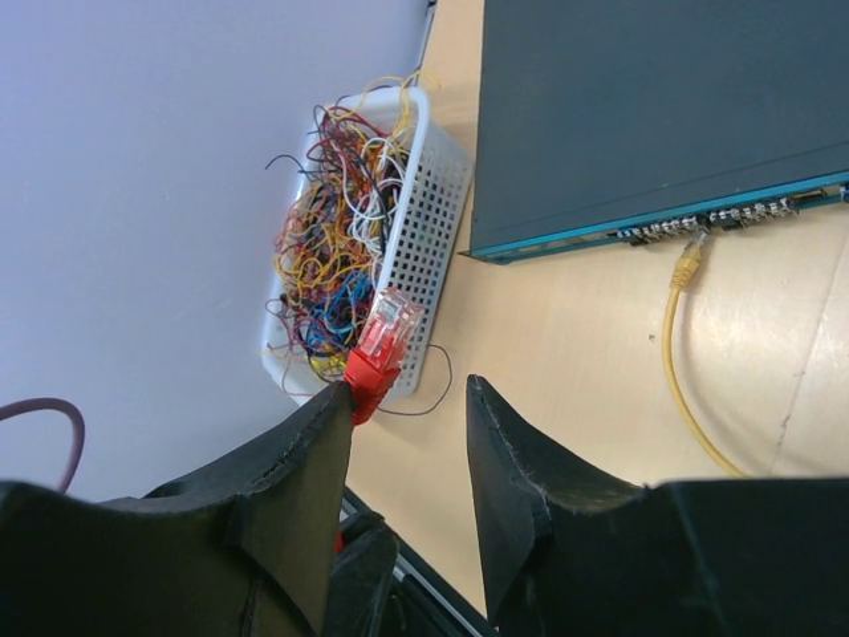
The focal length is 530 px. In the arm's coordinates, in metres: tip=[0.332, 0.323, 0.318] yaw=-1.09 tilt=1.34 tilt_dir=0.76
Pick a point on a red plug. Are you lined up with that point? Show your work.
Red plug: at (373, 368)
Where the gripper would land, going straight down: (408, 390)
Error right in the picture ≈ -0.002 m
Error up in the picture ≈ 0.005 m
Picture right, in the arm's axes = (cos(yaw), sin(yaw)) = (cos(-1.09), sin(-1.09)) = (0.462, -0.887)
Picture up, in the arm's axes = (-sin(yaw), cos(yaw)) = (0.887, 0.462)
Move = error right · picture right + error up · picture up = -0.002 · (0.462, -0.887) + 0.005 · (0.887, 0.462) = (0.004, 0.004) m
Target = tip + move = (0.332, 0.323) + (0.004, 0.004) = (0.336, 0.327) m
Length of the move = √(0.004² + 0.004²) = 0.006 m
Lined up (within 0.02 m)? 0.006 < 0.02, so yes
